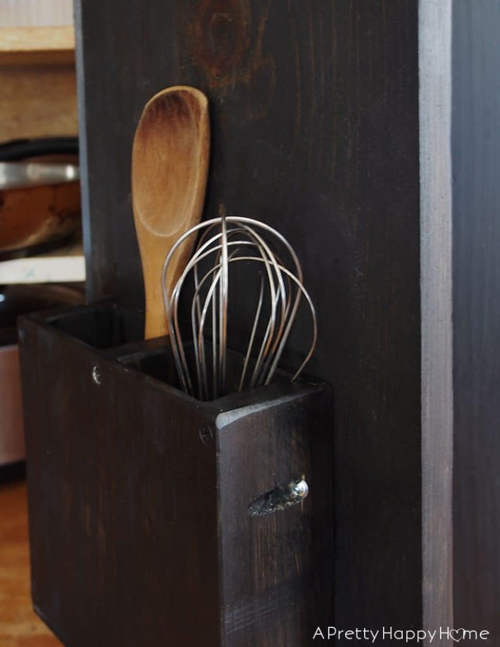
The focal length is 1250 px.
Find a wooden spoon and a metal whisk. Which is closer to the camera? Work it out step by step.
Wooden spoon: pixel (167, 188), depth ≈ 96.5 cm
Metal whisk: pixel (214, 302), depth ≈ 87.6 cm
Comparison: 87.6 < 96.5
Closer to the camera: metal whisk
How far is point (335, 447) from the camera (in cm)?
85.9
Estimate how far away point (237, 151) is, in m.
0.91
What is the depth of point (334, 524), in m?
0.87
